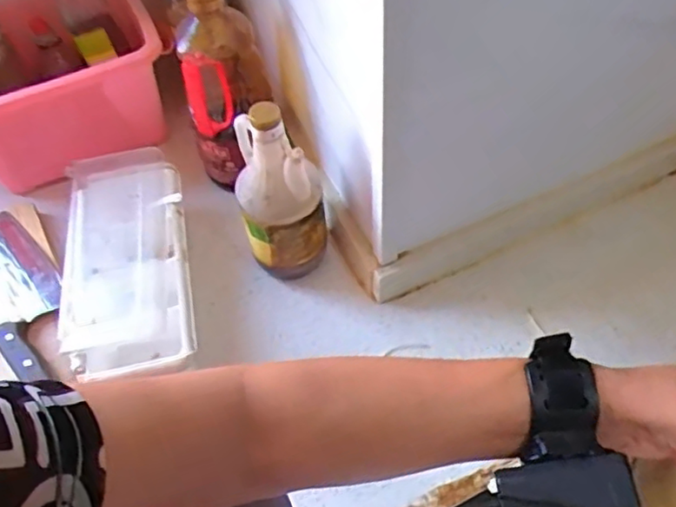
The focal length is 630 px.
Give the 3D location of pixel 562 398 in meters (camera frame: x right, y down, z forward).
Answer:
(0.122, 0.079, 0.344)

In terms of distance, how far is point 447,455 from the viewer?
367 millimetres

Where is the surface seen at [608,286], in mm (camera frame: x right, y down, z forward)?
(289, 35, 675)

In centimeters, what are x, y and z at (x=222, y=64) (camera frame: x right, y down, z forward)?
(-12.4, -20.4, 68.3)

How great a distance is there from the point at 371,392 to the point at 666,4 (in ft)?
1.345

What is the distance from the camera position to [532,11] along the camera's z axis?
1.543 feet

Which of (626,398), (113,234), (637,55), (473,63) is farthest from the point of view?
(113,234)

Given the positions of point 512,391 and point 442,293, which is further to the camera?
point 442,293

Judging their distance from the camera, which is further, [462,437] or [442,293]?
[442,293]

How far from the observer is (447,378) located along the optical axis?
1.168 feet

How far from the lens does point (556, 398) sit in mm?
345

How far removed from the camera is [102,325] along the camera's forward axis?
0.580 m

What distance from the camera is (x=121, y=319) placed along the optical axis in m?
0.586

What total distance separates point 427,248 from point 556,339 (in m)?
0.312

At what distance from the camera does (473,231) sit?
67.5cm

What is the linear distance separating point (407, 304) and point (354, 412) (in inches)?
13.83

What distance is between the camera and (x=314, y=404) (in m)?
0.347

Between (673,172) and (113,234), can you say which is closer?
(113,234)

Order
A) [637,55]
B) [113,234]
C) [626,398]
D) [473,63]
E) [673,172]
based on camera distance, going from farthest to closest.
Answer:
[673,172] → [113,234] → [637,55] → [473,63] → [626,398]

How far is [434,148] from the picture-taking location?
560mm

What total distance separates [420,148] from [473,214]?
130 millimetres

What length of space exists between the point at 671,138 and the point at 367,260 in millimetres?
381

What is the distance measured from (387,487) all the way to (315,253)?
9.78 inches
